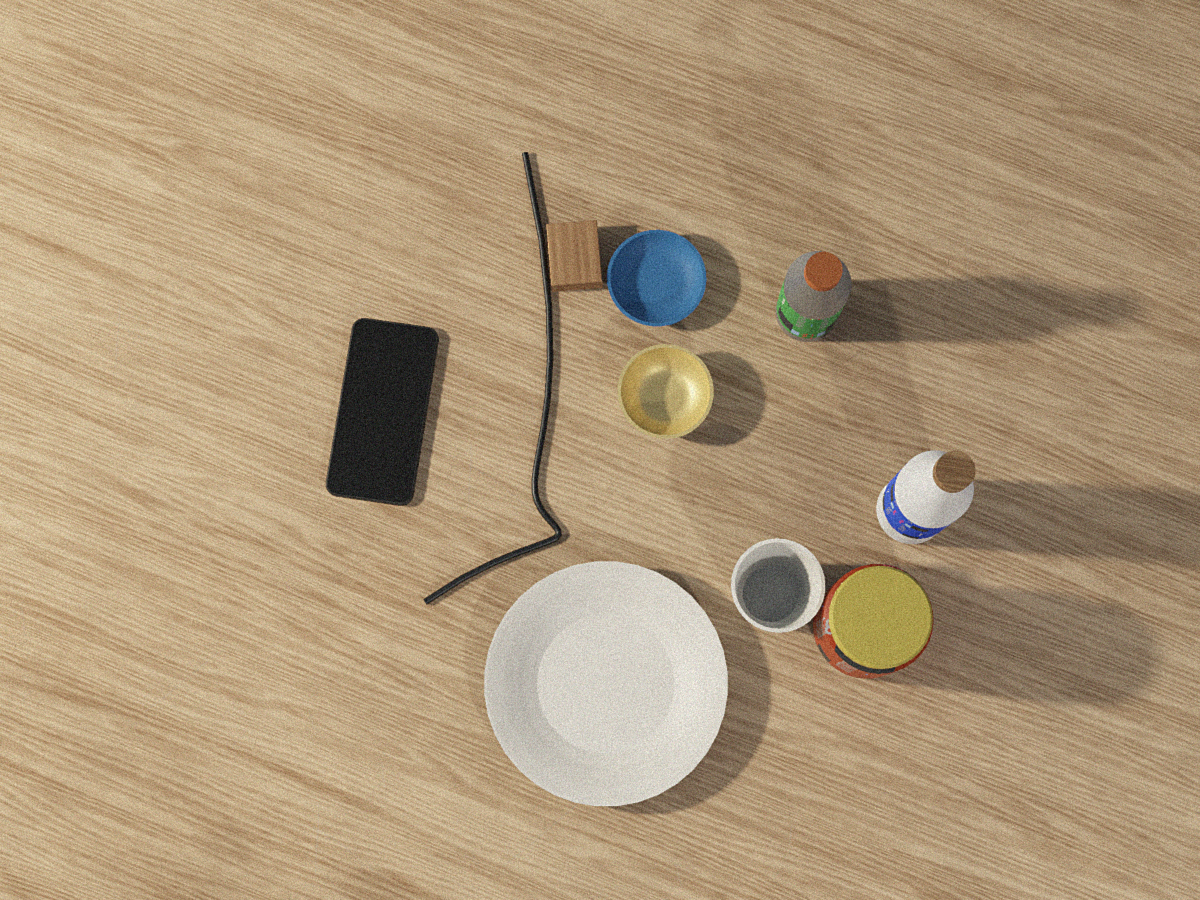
the plate seen at (605, 683) observed depth = 1.71 m
true width of the bowl seen at (656, 278) = 0.09 m
3D dist the cup seen at (778, 585) to the bowl seen at (656, 278) = 0.29 m
width of the block seen at (574, 255) = 0.04 m
the plate seen at (605, 683) real width = 0.20 m
lens-to-cup seen at (778, 585) distance = 1.73 m
the cup seen at (778, 585) - width = 0.08 m
